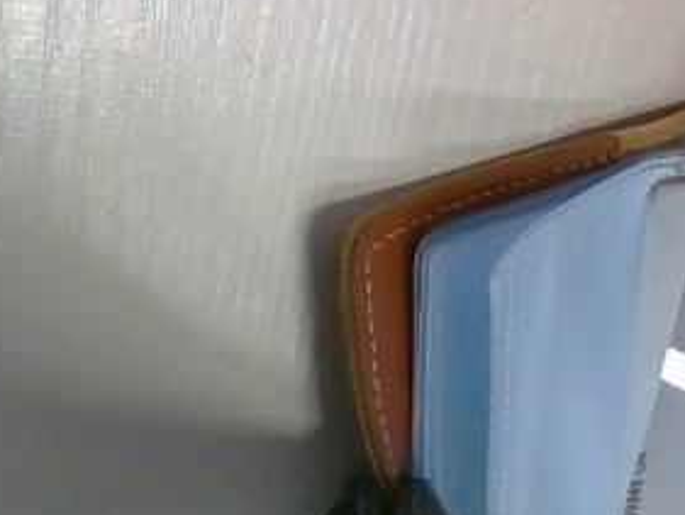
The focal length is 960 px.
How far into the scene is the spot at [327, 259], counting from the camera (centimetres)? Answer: Around 12.6 cm.
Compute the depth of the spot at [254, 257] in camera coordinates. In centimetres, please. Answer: Roughly 11.9 cm from the viewpoint.
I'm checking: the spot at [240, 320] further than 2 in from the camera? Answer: Yes
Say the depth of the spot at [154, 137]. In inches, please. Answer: 4.2 in, roughly.
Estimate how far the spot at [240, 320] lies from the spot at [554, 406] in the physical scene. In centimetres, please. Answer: ~5.4 cm
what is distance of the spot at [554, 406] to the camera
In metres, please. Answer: 0.146 m, roughly.
